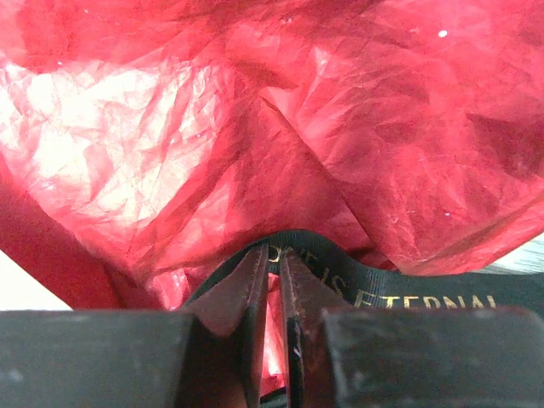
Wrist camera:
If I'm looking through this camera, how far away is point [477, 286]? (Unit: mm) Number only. 133
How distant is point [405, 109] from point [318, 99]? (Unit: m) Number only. 0.028
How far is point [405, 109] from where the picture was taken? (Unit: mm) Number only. 118
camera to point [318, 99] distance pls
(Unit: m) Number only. 0.120
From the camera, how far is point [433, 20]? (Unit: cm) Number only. 10.9
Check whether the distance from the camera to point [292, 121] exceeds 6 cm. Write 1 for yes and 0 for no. 1
